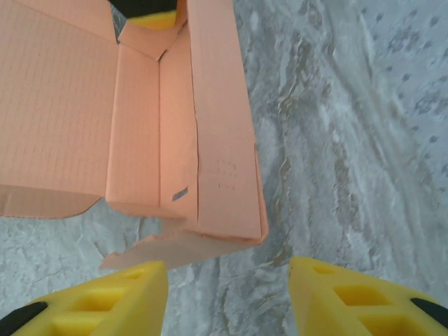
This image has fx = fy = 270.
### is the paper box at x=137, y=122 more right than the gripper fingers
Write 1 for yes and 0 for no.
0

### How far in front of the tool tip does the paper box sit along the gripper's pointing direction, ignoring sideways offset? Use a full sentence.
In the pointing direction, the distance still to close between the jaws and the paper box is 144mm.

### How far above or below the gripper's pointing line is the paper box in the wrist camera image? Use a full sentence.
The up/down offset of the paper box from the tool axis, in the gripper frame, is 12mm up.

